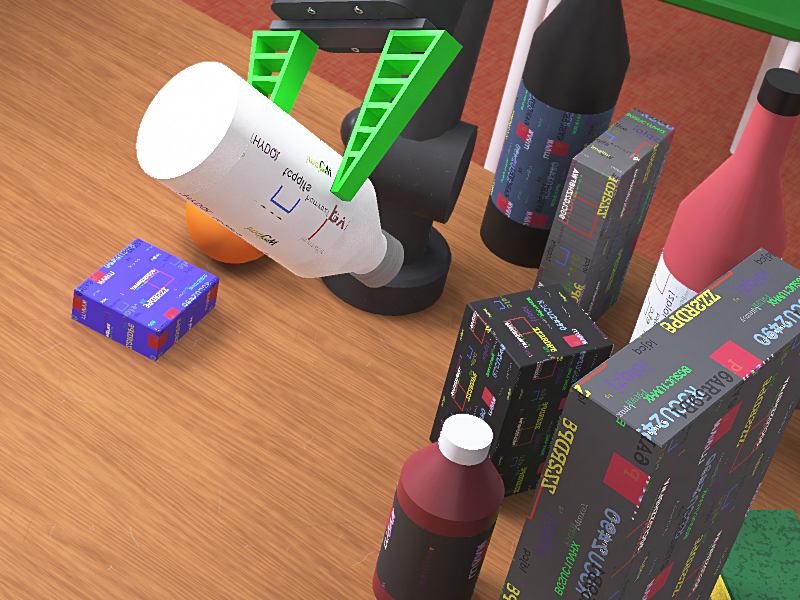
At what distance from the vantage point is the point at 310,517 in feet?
3.730

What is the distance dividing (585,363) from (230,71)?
39.7 centimetres

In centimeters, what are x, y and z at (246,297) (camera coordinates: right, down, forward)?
(-11.5, -0.2, 130.0)

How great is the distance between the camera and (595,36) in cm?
127.5

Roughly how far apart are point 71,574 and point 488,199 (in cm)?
50.4

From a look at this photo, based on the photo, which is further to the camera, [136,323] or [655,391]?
[136,323]

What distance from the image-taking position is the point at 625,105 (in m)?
3.107

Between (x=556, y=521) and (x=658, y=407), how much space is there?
0.293 ft

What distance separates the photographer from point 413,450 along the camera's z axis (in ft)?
3.954

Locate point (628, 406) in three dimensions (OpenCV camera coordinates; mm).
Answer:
(111, 52, 842)

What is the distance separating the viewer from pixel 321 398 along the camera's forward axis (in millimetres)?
1229

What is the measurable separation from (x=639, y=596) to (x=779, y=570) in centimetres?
22.3

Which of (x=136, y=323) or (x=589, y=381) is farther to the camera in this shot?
(x=136, y=323)

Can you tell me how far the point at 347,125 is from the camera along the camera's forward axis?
57.15 inches

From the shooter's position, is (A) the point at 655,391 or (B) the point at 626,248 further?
(B) the point at 626,248

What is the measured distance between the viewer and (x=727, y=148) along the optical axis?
3058 millimetres

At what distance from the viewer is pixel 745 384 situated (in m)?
0.882

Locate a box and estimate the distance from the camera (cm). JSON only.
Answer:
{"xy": [520, 374], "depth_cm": 110.2}
